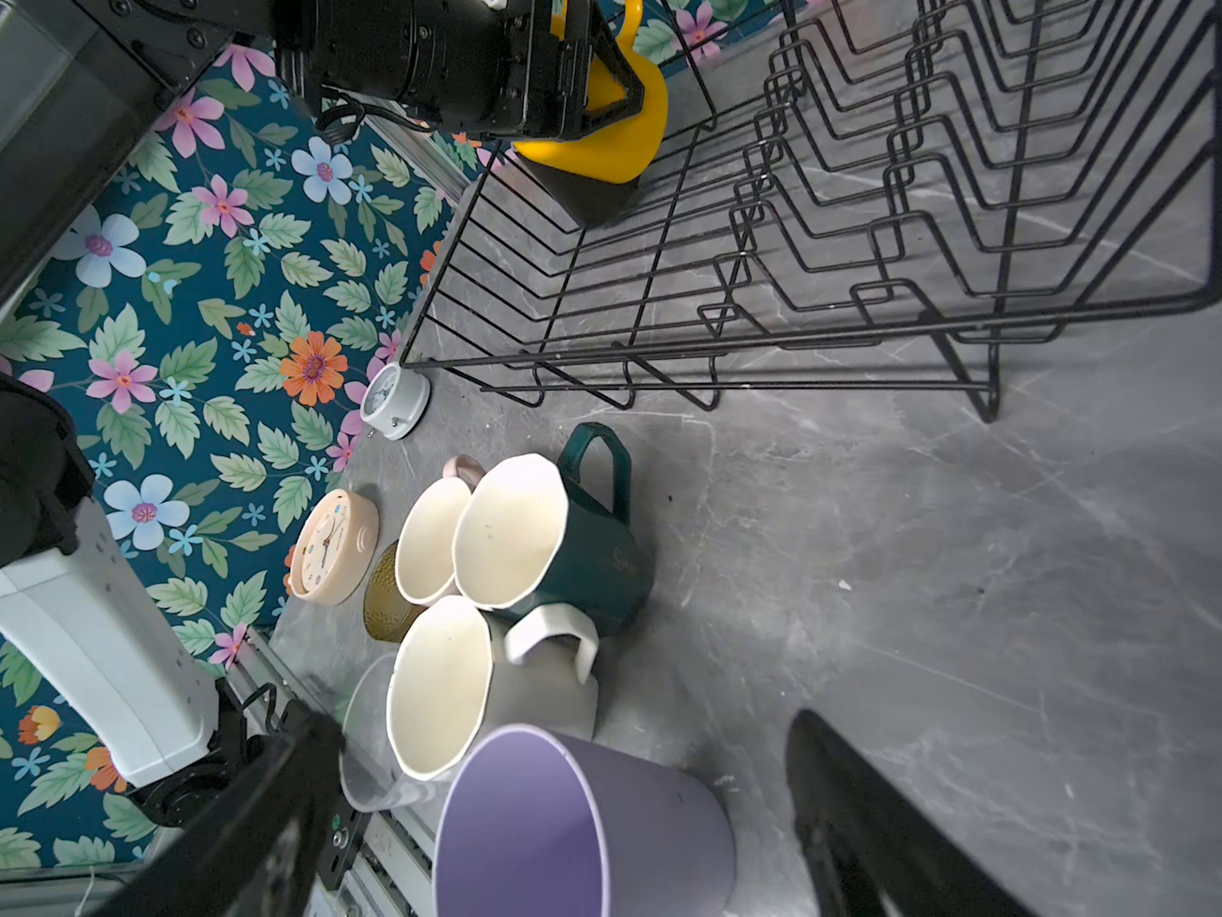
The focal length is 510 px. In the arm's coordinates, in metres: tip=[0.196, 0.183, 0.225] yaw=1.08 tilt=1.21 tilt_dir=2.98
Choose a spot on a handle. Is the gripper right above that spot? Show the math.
Handle: pixel (559, 619)
Spot straight below the gripper: (871, 789)
Gap right in the picture ≈ -0.096 m
Gap up in the picture ≈ 0.069 m
Picture right, in the arm's axes = (cos(yaw), sin(yaw)) = (cos(1.08), sin(1.08)) = (0.471, 0.882)
Picture up, in the arm's axes = (-sin(yaw), cos(yaw)) = (-0.882, 0.471)
Move = gap right · picture right + gap up · picture up = -0.096 · (0.471, 0.882) + 0.069 · (-0.882, 0.471) = (-0.106, -0.052) m
Target = tip + move = (0.196, 0.183) + (-0.106, -0.052) = (0.090, 0.131) m
Distance to move = √((-0.106)² + (-0.052)²) = 0.118 m
Lined up (within 0.02 m)? 0.118 ≥ 0.02, so no
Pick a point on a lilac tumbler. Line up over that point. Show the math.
Lilac tumbler: pixel (575, 829)
Spot straight below the gripper: (871, 789)
Gap right in the picture ≈ -0.127 m
Gap up in the picture ≈ -0.011 m
Picture right, in the arm's axes = (cos(yaw), sin(yaw)) = (cos(1.08), sin(1.08)) = (0.471, 0.882)
Picture up, in the arm's axes = (-sin(yaw), cos(yaw)) = (-0.882, 0.471)
Move = gap right · picture right + gap up · picture up = -0.127 · (0.471, 0.882) + (-0.011) · (-0.882, 0.471) = (-0.050, -0.117) m
Target = tip + move = (0.196, 0.183) + (-0.050, -0.117) = (0.146, 0.066) m
Distance to move = √((-0.050)² + (-0.117)²) = 0.127 m
Lined up to begin with (within 0.02 m)? 0.127 ≥ 0.02, so no
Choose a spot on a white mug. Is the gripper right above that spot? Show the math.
White mug: pixel (503, 670)
Spot straight below the gripper: (871, 789)
Gap right in the picture ≈ -0.125 m
Gap up in the picture ≈ 0.050 m
Picture right, in the arm's axes = (cos(yaw), sin(yaw)) = (cos(1.08), sin(1.08)) = (0.471, 0.882)
Picture up, in the arm's axes = (-sin(yaw), cos(yaw)) = (-0.882, 0.471)
Move = gap right · picture right + gap up · picture up = -0.125 · (0.471, 0.882) + 0.050 · (-0.882, 0.471) = (-0.103, -0.087) m
Target = tip + move = (0.196, 0.183) + (-0.103, -0.087) = (0.093, 0.096) m
Distance to move = √((-0.103)² + (-0.087)²) = 0.135 m
Lined up (within 0.02 m)? 0.135 ≥ 0.02, so no
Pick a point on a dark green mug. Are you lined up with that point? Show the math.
Dark green mug: pixel (524, 513)
Spot straight below the gripper: (871, 789)
Gap right in the picture ≈ -0.131 m
Gap up in the picture ≈ 0.142 m
Picture right, in the arm's axes = (cos(yaw), sin(yaw)) = (cos(1.08), sin(1.08)) = (0.471, 0.882)
Picture up, in the arm's axes = (-sin(yaw), cos(yaw)) = (-0.882, 0.471)
Move = gap right · picture right + gap up · picture up = -0.131 · (0.471, 0.882) + 0.142 · (-0.882, 0.471) = (-0.187, -0.049) m
Target = tip + move = (0.196, 0.183) + (-0.187, -0.049) = (0.009, 0.134) m
Distance to move = √((-0.187)² + (-0.049)²) = 0.193 m
Lined up (within 0.02 m)? 0.193 ≥ 0.02, so no
